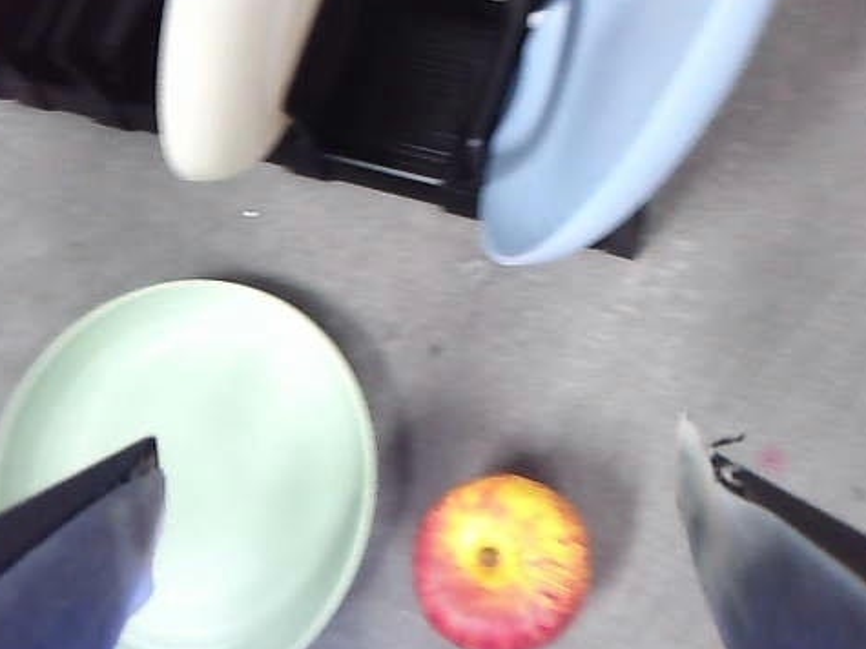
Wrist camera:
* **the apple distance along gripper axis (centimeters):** 14.0
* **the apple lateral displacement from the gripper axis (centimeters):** 2.9 right
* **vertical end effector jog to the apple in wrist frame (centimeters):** 13.4 down
